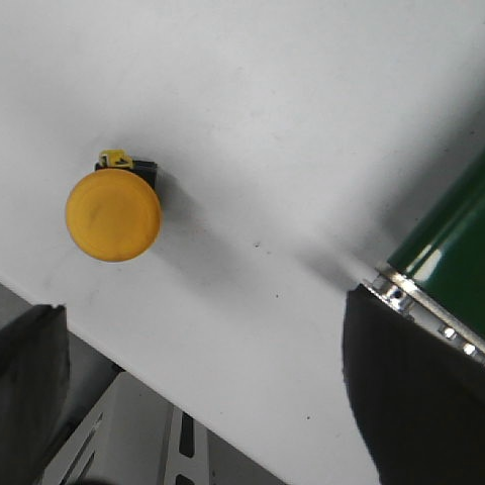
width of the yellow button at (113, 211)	3.8 centimetres
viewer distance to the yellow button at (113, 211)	19.9 centimetres
